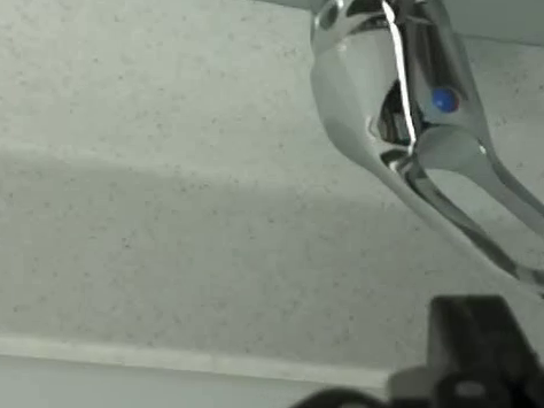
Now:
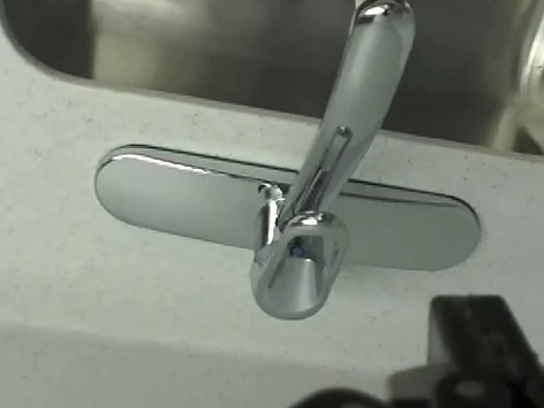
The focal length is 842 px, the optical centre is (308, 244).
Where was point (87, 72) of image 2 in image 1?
out of view
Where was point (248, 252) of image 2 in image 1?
[293, 13]
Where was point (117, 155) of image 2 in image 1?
out of view
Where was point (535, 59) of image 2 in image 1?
out of view
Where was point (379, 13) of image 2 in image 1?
out of view
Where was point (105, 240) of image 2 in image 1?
out of view
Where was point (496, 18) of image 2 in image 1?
out of view
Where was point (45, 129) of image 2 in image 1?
out of view
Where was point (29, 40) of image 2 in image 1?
out of view
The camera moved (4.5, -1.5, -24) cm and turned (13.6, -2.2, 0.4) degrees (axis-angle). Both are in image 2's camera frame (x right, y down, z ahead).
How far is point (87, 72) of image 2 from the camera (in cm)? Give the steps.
Same point in image 1: out of view, so can't triangulate
Depth ≈ 53.4 cm
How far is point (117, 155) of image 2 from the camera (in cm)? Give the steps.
Same point in image 1: out of view, so can't triangulate
Depth ≈ 53.3 cm
